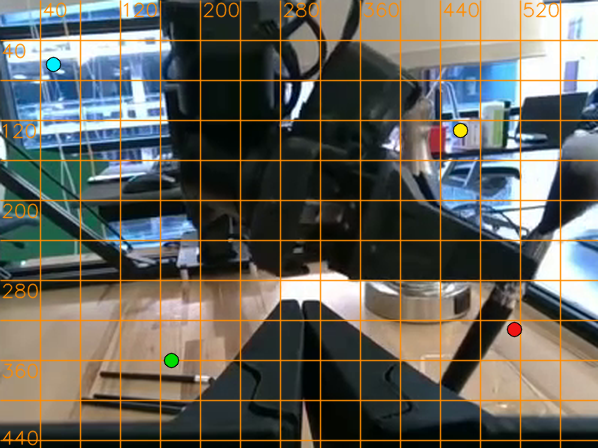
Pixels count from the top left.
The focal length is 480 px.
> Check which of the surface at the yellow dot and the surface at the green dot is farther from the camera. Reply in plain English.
Of the surface at the yellow dot and the surface at the green dot, the camera is farther from the surface at the yellow dot.
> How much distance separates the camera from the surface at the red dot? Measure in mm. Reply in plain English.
Along the camera's viewing axis, the surface at the red dot is 533 millimetres out.
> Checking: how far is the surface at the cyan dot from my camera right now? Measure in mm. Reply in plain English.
From where the picture was taken, the surface at the cyan dot is about 3349 millimetres away.
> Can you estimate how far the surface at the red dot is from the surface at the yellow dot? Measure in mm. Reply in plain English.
The distance of the surface at the yellow dot from the surface at the red dot is about 2047 millimetres.
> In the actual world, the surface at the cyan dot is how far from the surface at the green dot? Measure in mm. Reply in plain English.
Measured point to point, the surface at the cyan dot and the surface at the green dot are 3527 millimetres apart.
